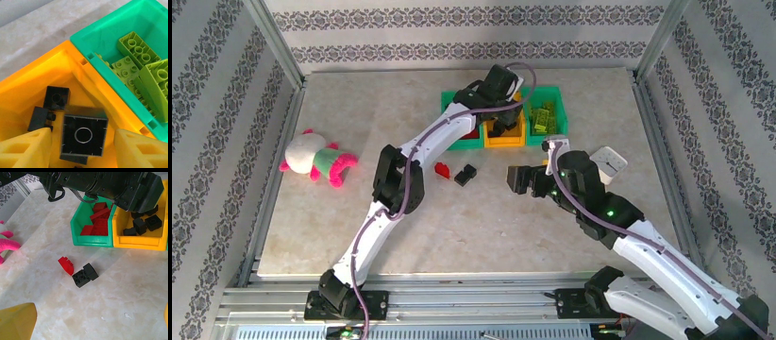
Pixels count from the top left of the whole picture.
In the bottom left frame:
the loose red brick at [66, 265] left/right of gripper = left
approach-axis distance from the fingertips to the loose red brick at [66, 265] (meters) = 0.247
